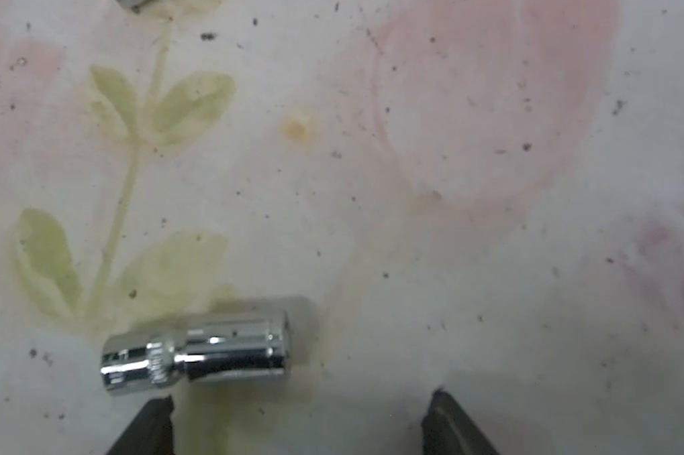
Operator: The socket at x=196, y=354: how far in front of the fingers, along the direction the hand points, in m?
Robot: around 0.010 m
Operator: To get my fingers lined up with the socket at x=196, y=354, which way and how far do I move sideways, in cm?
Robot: 2.2 cm to the left
